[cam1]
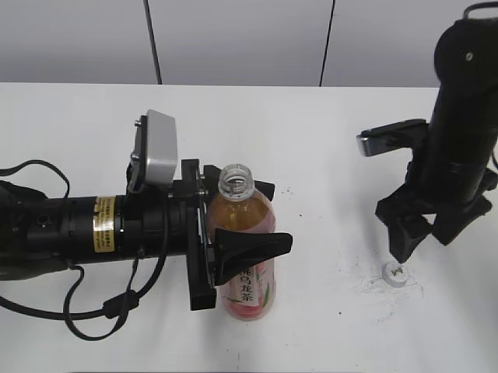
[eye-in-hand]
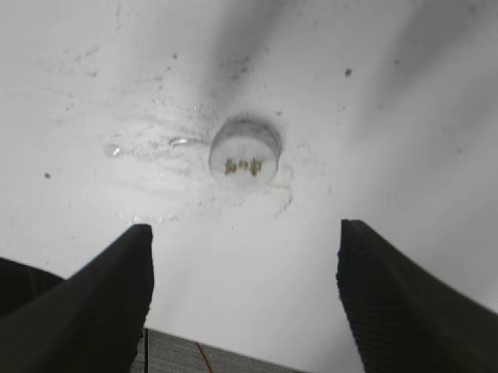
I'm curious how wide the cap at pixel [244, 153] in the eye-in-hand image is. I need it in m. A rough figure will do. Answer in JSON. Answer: {"answer_m": 0.03}
